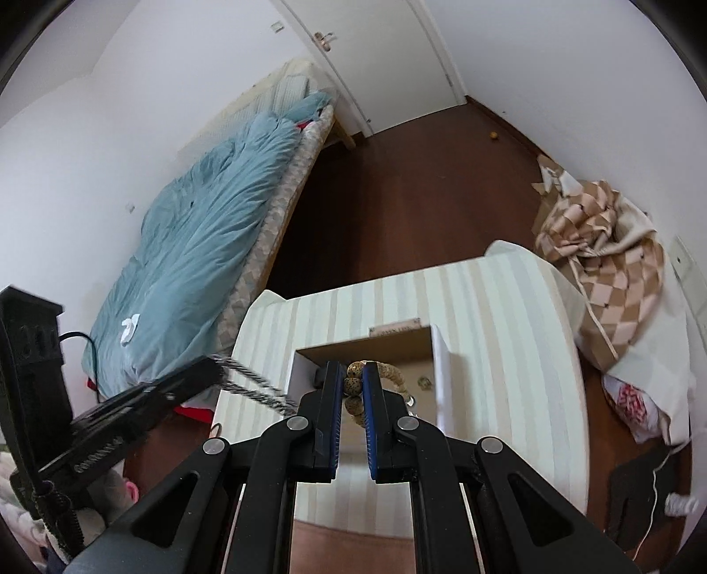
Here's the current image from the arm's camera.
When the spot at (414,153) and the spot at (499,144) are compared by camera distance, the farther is the spot at (414,153).
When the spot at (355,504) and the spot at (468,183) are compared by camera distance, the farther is the spot at (468,183).
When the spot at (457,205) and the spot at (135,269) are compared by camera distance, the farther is the spot at (135,269).
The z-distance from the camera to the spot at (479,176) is 1124 mm.
